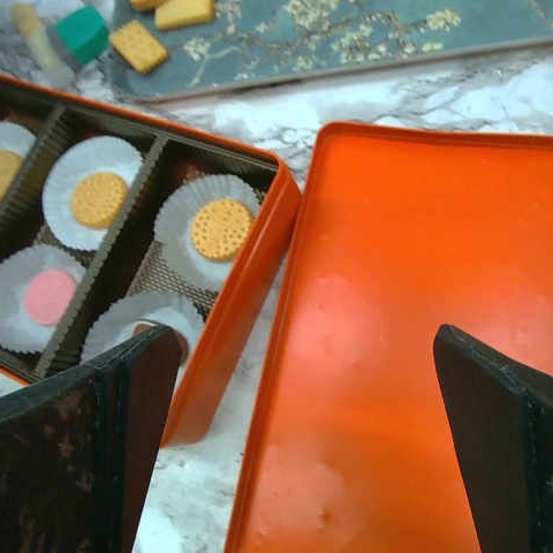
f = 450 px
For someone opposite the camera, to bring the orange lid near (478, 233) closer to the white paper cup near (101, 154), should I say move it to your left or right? Right
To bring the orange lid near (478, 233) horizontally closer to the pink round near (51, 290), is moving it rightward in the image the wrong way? Yes
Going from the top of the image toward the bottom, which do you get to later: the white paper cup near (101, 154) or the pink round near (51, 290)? The pink round
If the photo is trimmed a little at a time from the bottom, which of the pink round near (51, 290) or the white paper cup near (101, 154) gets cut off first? The pink round
